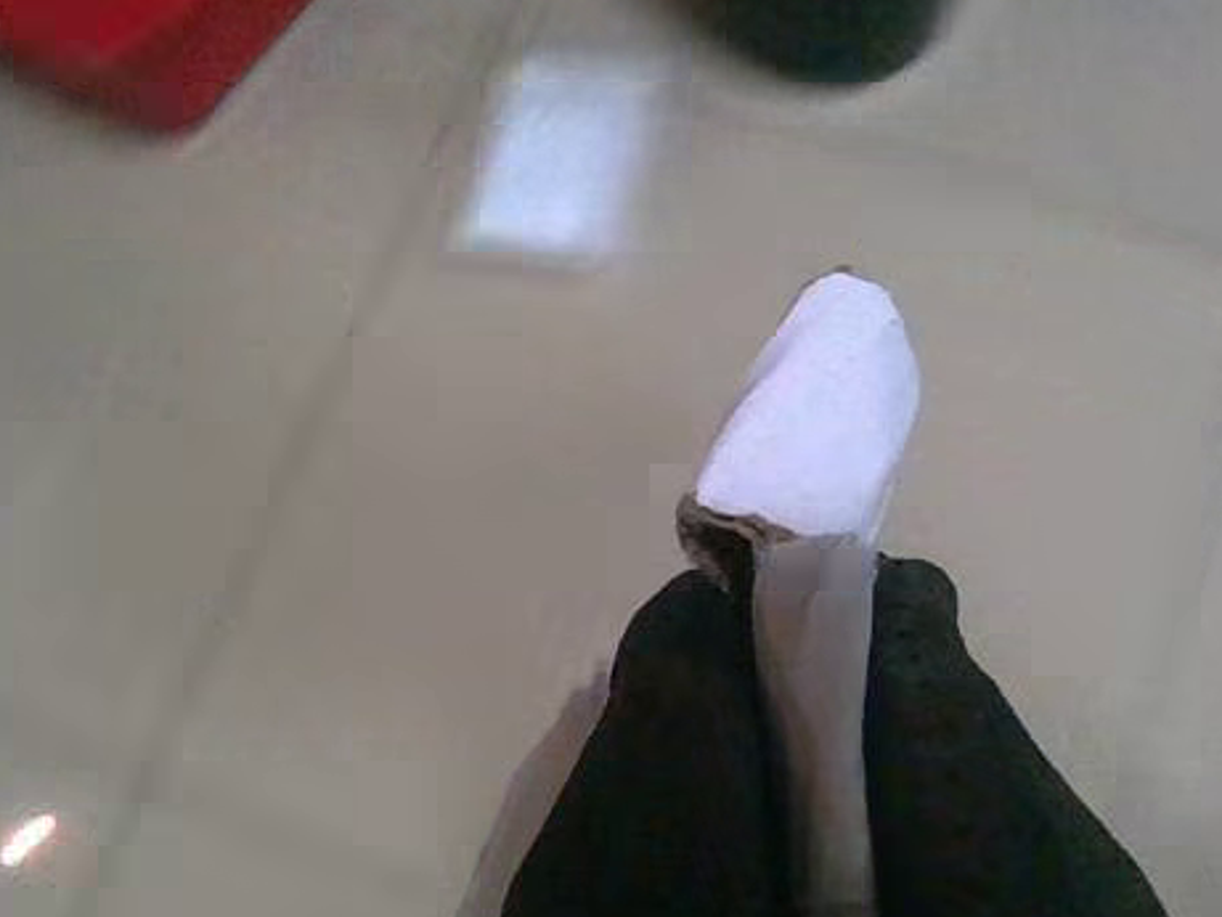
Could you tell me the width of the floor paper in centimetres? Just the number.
11.9
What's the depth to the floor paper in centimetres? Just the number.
76.5
